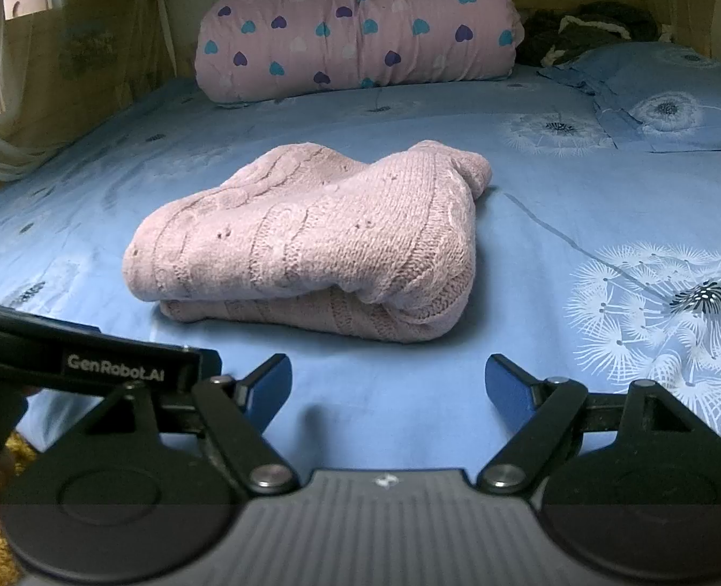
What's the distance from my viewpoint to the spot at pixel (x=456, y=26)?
Around 28.6 in.

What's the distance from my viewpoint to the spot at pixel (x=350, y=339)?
Around 8.8 in.

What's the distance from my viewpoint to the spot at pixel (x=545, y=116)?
Around 20.2 in.

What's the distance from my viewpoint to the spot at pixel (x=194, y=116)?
Around 39.9 in.

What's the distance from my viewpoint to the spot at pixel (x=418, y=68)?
Around 32.4 in.

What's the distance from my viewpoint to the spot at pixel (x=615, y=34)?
Around 31.5 in.

